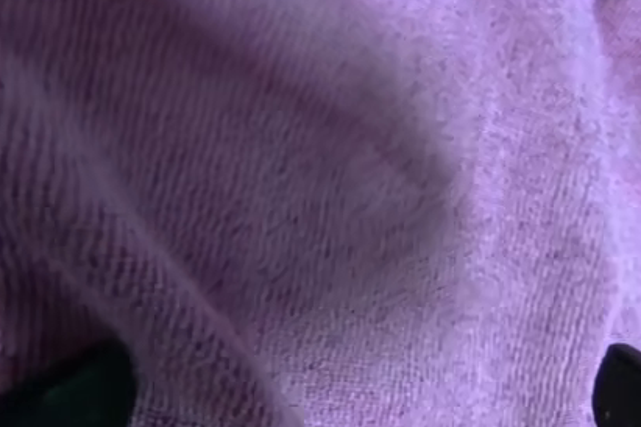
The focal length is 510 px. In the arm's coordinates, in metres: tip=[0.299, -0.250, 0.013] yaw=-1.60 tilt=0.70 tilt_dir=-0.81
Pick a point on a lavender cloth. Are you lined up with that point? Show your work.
Lavender cloth: pixel (362, 142)
Where the gripper would land, going straight down: (302, 339)
Offset right in the picture ≈ 0.015 m
Offset up in the picture ≈ 0.045 m
Picture right, in the arm's axes = (cos(yaw), sin(yaw)) = (cos(-1.60), sin(-1.60)) = (-0.029, -1.000)
Picture up, in the arm's axes = (-sin(yaw), cos(yaw)) = (1.000, -0.029)
Move = offset right × picture right + offset up × picture up = 0.015 × (-0.029, -1.000) + 0.045 × (1.000, -0.029) = (0.045, -0.016) m
New position = tip + move = (0.299, -0.250) + (0.045, -0.016) = (0.344, -0.266) m
Length of the move = √(0.045² + (-0.016)²) = 0.048 m
Lined up (within 0.02 m)? 0.048 ≥ 0.02, so no
